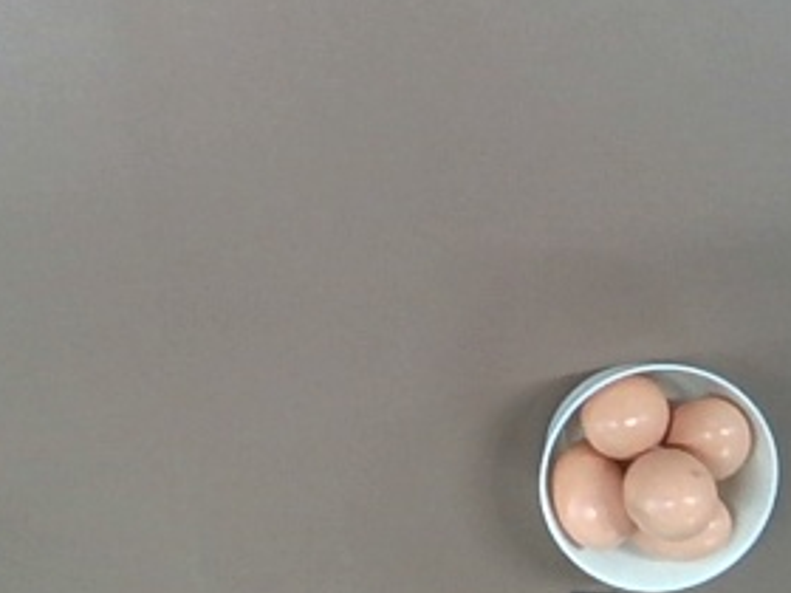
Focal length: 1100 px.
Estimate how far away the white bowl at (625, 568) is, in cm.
55.0
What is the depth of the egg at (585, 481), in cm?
52.9
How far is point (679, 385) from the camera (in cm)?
56.7
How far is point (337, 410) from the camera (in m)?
0.579
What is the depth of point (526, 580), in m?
0.592
